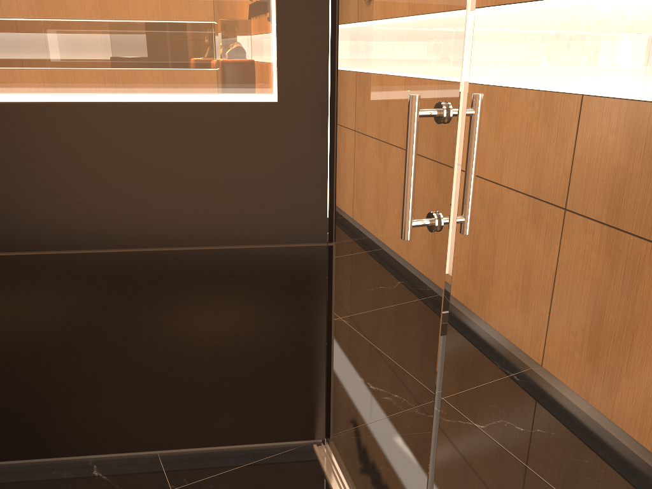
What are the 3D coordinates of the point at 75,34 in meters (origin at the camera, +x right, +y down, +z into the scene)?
(-0.80, -0.67, 1.79)

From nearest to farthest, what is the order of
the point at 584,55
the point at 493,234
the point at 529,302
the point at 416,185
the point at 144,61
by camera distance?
the point at 416,185, the point at 144,61, the point at 584,55, the point at 529,302, the point at 493,234

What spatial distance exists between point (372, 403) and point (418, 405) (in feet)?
1.15

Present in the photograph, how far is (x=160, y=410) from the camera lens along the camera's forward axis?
2.26 meters

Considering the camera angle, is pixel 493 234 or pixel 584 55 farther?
pixel 493 234

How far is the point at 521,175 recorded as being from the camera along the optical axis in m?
2.90

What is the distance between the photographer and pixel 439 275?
1.28m

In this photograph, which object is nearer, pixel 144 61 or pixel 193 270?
pixel 144 61

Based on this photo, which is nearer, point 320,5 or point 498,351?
point 320,5

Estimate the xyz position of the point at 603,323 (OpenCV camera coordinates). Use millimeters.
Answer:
(1205, 342, 2453)

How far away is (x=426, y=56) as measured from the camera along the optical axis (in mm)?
1252

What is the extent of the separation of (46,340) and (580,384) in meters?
2.31

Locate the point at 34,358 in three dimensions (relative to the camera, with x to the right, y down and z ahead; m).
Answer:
(-1.10, 0.43, 2.13)

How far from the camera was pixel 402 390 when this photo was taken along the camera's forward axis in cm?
155

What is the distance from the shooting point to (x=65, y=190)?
1.94 meters

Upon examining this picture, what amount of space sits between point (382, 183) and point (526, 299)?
5.66ft

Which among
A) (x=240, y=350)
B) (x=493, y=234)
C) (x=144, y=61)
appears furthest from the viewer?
(x=493, y=234)

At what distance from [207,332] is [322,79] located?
3.39 feet

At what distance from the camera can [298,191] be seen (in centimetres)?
204

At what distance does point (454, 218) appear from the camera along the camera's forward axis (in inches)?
48.1

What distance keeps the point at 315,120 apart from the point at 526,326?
1.72m

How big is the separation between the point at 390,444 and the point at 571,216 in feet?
4.89

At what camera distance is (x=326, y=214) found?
2.08 metres
